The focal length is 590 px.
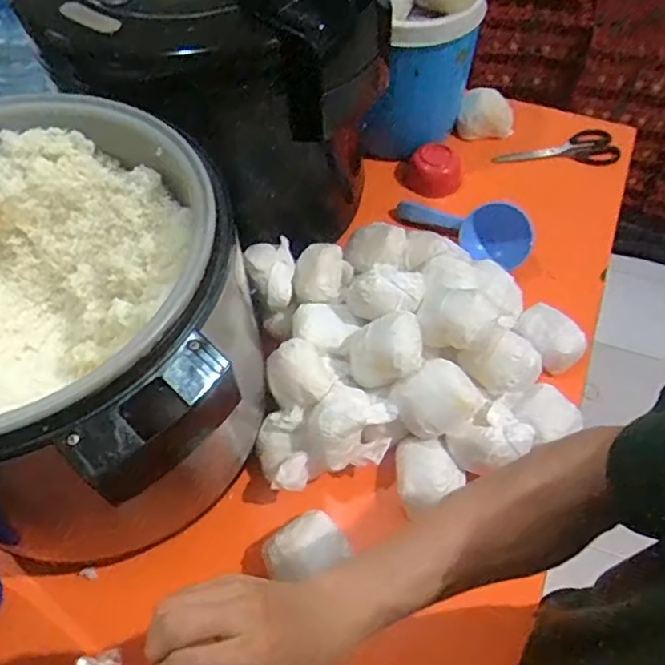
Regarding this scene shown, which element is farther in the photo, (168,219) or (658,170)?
(658,170)

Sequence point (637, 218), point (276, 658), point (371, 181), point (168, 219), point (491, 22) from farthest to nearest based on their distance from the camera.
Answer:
point (637, 218)
point (491, 22)
point (371, 181)
point (168, 219)
point (276, 658)

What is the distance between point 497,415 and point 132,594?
433 millimetres

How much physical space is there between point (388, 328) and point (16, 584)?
1.579 ft

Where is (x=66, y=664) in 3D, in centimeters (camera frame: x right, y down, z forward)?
(-26.5, 33.0, 58.9)

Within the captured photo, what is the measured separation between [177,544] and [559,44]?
1.699m

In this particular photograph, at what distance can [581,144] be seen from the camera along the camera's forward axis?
0.969 meters

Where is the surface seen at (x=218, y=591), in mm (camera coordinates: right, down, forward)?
(-64, 145, 332)

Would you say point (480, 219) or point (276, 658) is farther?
point (480, 219)

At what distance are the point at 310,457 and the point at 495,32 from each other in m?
1.411

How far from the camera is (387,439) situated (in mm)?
651

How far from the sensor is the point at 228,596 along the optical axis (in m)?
0.328

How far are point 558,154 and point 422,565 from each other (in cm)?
80.6

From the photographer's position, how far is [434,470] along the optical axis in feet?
2.077

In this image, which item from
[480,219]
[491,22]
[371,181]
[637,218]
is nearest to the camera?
[480,219]

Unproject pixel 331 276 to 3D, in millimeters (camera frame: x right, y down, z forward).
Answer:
(-1, -67, 714)

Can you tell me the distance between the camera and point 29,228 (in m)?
0.583

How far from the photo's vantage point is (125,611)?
61.7 cm

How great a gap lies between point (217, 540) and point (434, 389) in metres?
0.290

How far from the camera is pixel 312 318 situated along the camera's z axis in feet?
2.334

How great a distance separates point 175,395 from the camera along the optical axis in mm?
411

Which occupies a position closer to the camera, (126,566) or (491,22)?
(126,566)

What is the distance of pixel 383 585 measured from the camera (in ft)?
1.241
